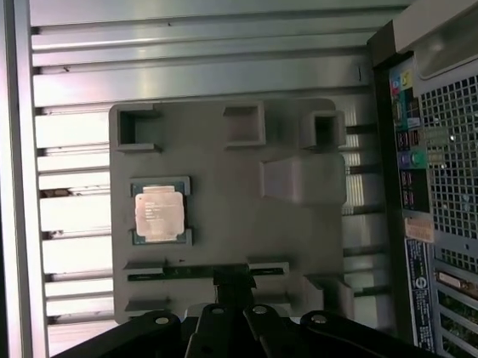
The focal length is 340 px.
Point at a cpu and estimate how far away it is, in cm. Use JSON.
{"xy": [160, 213], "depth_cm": 30.1}
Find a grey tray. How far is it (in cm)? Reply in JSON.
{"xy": [222, 163], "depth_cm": 32.0}
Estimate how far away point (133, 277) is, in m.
0.29
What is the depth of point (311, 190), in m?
0.18
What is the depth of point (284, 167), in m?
0.20
